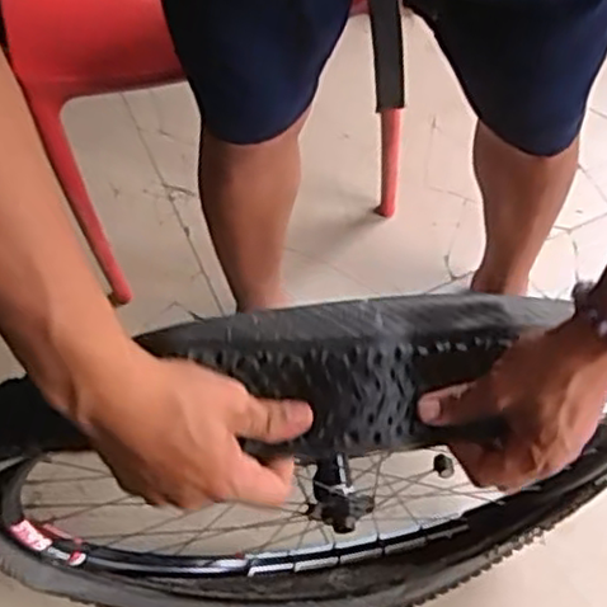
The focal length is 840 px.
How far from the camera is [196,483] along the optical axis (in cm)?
47.9

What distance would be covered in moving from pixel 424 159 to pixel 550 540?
0.599 metres

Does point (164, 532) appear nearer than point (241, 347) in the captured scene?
No

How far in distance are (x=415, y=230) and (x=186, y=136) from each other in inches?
16.39

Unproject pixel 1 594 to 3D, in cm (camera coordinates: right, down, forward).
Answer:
(-36.7, 35.5, 103.5)

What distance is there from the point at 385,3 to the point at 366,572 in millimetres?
675

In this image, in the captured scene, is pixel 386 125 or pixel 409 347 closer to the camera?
pixel 409 347

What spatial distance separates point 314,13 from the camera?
0.675 meters

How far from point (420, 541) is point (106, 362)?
2.233 feet

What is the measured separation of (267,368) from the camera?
0.540 metres

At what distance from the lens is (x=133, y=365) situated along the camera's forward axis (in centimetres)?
45.6

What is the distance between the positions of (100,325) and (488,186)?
0.613 metres

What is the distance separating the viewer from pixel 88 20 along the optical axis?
944mm

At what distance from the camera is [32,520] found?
0.766 meters

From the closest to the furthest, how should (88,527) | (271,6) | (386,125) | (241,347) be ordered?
1. (241,347)
2. (271,6)
3. (88,527)
4. (386,125)

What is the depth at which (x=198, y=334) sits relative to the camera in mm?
542

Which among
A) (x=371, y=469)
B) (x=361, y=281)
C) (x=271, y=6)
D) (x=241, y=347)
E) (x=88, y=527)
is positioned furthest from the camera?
(x=361, y=281)

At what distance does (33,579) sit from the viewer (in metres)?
0.868

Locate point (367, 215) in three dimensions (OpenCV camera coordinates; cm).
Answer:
(9.9, -13.6, 128.7)

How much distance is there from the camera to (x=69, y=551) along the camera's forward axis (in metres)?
0.848

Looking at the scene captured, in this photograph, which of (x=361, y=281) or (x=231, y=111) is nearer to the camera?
(x=231, y=111)

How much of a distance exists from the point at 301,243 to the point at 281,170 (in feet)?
1.299

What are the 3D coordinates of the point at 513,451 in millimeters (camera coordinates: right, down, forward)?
(131, 92, 523)
